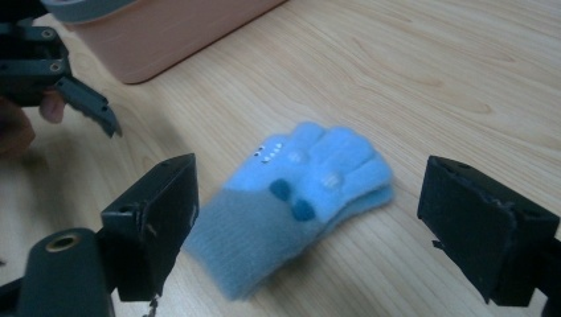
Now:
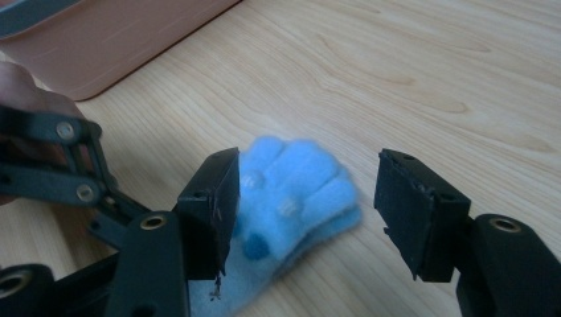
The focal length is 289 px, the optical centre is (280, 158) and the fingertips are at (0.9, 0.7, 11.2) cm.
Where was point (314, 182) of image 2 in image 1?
[353, 162]
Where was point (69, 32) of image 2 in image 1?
[135, 21]
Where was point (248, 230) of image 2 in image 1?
[295, 196]
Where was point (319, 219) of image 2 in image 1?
[358, 192]
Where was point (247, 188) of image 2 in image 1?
[295, 162]
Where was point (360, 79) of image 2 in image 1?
[392, 79]
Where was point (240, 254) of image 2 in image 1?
[289, 215]
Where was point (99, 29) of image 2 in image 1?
[159, 21]
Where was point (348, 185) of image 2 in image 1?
[383, 166]
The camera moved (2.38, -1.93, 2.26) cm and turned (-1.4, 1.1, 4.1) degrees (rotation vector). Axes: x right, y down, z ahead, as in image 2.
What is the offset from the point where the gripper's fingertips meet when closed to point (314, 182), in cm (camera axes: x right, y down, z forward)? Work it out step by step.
In image 1: (353, 162)
Lens distortion: small
With the camera's turn undone = (353, 162) rotated by (1.4, -1.1, -4.1) degrees = (347, 150)
Disparity in x = 347 - 314 = 33 px
Pixels from centre = 347 - 280 = 67 px
Depth = (focal length * move right - pixels from centre * move ahead) / disparity = (289 * 2.38 - 67 * 2.26) / 33 = (687.82 - 151.42) / 33 = 536.4 / 33 = 16.3 cm
Right of the camera = (x - centre x) * depth / focal length = (314 - 280) * 16.3 / 289 = 1.9 cm
Down from the camera = (y - centre y) * depth / focal length = (182 - 158) * 16.3 / 289 = 1.4 cm
Offset = (right, down, depth) - fingertips = (1.9, 1.4, 16.3) - (0.9, 0.7, 11.2) = (1.0, 0.7, 5.1) cm
Between the fingers? no
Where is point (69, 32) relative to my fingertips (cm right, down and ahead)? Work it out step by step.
In image 1: (135, 21)
Lens distortion: small
With the camera's turn undone = (135, 21) rotated by (1.4, -1.1, -4.1) degrees = (116, 22)
Disparity in x = 116 - 69 = 47 px
Pixels from centre = 116 - 280 = -164 px
Depth = (focal length * move right - pixels from centre * move ahead) / disparity = (289 * 2.38 - (-164) * 2.26) / 47 = (687.82 - (-370.64)) / 47 = 1058.46 / 47 = 22.5 cm
Right of the camera: about -16.6 cm
Down from the camera: about -10.0 cm
Offset = (right, down, depth) - fingertips = (-16.6, -10.0, 22.5) - (0.9, 0.7, 11.2) = (-17.5, -10.7, 11.3) cm
Between the fingers? no
